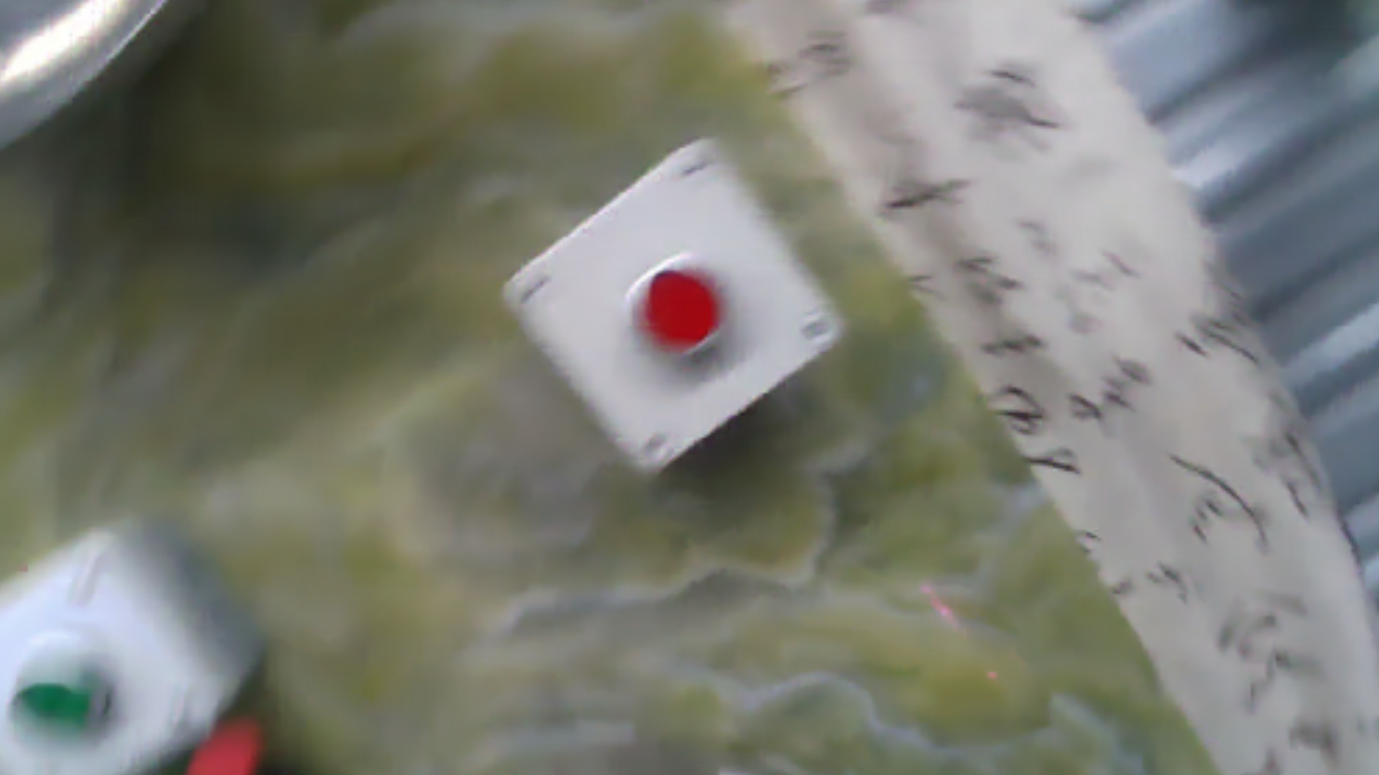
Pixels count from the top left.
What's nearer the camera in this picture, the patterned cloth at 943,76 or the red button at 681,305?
the red button
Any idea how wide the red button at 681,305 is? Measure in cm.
2.3 cm
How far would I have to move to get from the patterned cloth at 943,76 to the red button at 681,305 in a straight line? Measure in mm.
149 mm
